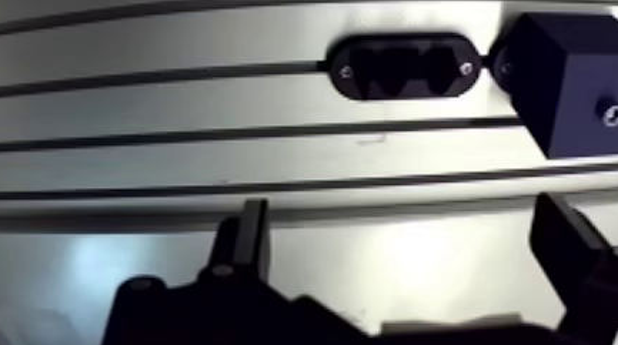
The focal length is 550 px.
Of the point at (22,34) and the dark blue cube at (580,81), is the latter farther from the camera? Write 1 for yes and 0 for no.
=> 0
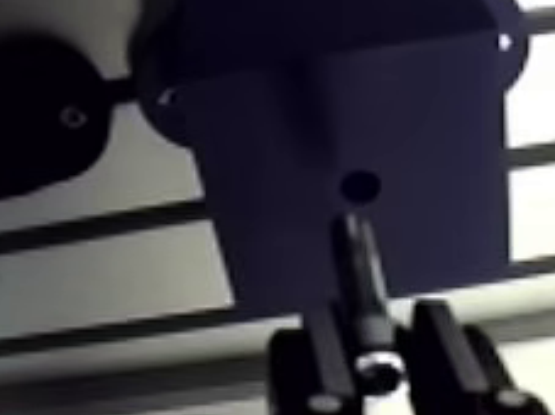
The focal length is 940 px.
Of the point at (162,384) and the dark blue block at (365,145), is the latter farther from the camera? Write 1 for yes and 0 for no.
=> 0
